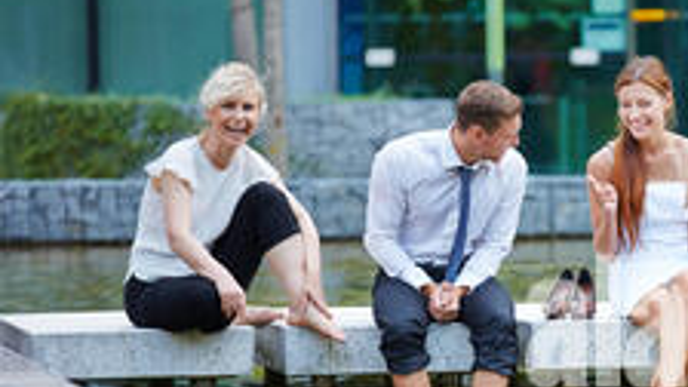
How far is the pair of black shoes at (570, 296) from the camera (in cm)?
1183.6
